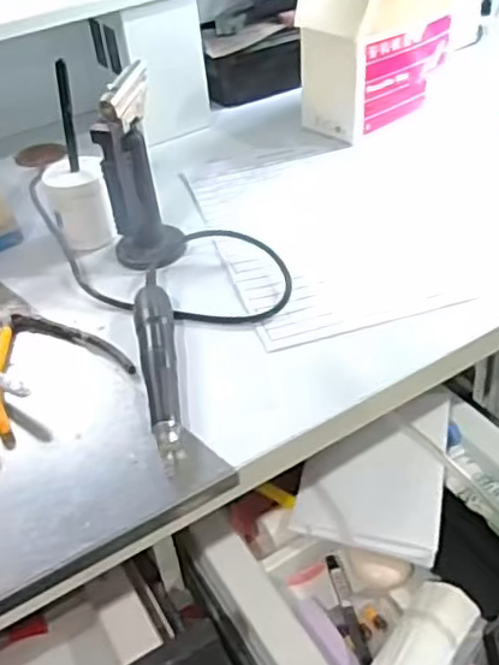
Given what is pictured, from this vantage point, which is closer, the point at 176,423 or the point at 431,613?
the point at 176,423

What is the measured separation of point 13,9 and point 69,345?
39.0cm

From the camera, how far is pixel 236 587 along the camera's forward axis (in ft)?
1.705

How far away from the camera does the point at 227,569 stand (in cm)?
52.9

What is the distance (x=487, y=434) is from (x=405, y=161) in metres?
0.288

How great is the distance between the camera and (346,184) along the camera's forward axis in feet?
2.314

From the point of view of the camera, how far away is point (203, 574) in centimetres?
54.0

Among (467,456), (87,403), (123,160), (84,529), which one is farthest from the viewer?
(467,456)

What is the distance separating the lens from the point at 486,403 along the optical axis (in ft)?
2.167

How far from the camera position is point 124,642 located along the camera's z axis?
495 millimetres

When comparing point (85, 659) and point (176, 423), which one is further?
point (85, 659)

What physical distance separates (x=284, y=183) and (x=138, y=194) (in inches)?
7.64

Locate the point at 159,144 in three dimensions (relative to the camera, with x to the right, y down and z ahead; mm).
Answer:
(-99, -206, 767)

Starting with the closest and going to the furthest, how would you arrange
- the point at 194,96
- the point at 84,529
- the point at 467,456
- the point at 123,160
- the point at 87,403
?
the point at 84,529, the point at 87,403, the point at 123,160, the point at 467,456, the point at 194,96

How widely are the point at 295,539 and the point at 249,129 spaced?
459 millimetres

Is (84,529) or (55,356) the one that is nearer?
(84,529)

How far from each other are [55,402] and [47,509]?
8.8cm

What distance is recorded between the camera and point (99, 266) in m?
0.603

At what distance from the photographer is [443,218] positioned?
64.2 centimetres

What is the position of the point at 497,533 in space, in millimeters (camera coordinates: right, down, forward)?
(183, 148, 540)

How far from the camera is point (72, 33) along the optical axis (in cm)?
78.2

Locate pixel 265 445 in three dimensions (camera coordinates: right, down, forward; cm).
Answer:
(0.9, 6.9, 43.8)

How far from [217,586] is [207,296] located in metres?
0.216
